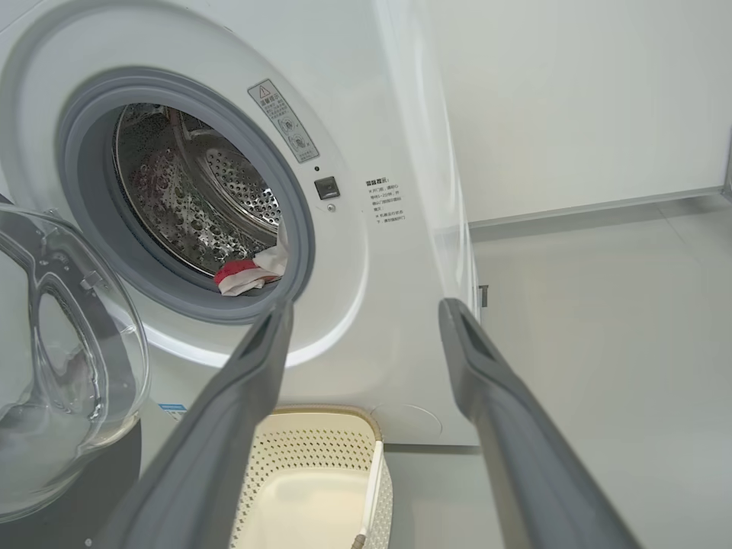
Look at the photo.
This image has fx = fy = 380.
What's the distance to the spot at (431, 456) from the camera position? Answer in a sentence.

Judging by eye, the spot at (431, 456) is 584 millimeters from the camera.

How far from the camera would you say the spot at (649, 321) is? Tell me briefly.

The depth at the spot at (649, 321) is 680 millimeters.

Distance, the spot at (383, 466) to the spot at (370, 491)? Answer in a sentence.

Measured in 3D, the distance from the spot at (383, 466) to the spot at (370, 491) is 61 millimeters.

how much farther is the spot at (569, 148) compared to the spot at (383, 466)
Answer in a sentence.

The extra depth of the spot at (569, 148) over the spot at (383, 466) is 370 millimeters.

